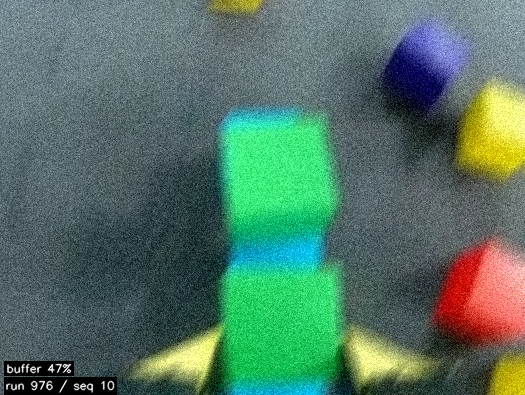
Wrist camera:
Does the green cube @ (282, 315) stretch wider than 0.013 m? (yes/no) yes
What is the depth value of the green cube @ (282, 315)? 0.099 m
